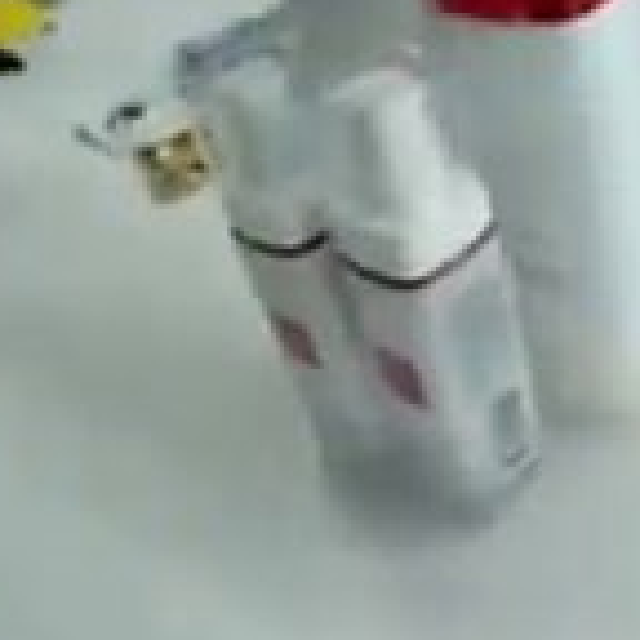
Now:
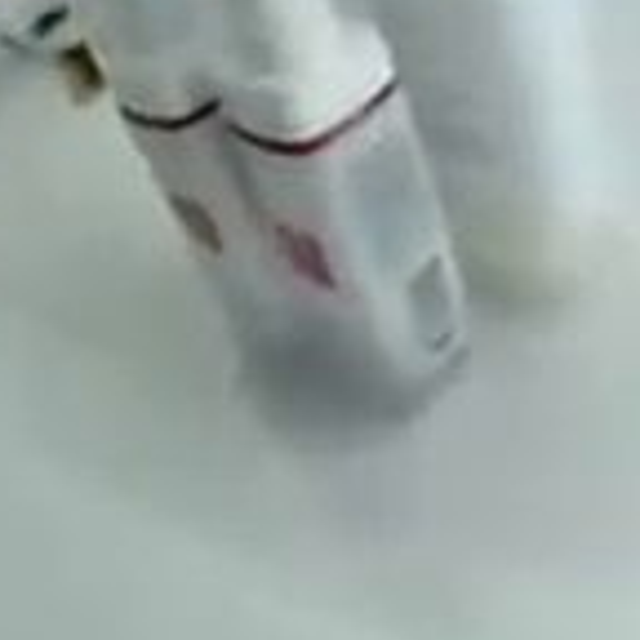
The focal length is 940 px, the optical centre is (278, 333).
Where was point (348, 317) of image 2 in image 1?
[436, 437]
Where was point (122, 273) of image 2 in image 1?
[201, 374]
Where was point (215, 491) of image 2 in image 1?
[293, 586]
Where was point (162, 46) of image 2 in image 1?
[277, 179]
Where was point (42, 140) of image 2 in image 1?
[121, 235]
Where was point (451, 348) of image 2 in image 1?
[523, 464]
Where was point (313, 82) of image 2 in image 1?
[423, 226]
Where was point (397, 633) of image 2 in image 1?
out of view
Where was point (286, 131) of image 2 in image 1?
[396, 269]
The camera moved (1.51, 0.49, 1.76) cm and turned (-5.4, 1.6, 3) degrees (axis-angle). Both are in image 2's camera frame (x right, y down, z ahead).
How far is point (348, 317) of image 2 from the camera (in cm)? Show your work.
In image 1: (436, 437)
Lens distortion: small
Corrected for the turn = (436, 437) rotated by (5.4, -1.6, -3) degrees = (411, 340)
Disparity in x = 411 - 348 = 63 px
Pixels from centre = 411 - 278 = 133 px
Depth = (focal length * move right - pixels from centre * move ahead) / disparity = (940 * 1.51 - 133 * 1.76) / 63 = (1419.4 - 234.08) / 63 = 1185.32 / 63 = 18.8 cm
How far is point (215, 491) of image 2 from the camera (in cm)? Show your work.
In image 1: (293, 586)
Lens distortion: too large to triangulate
Depth: about 22.7 cm
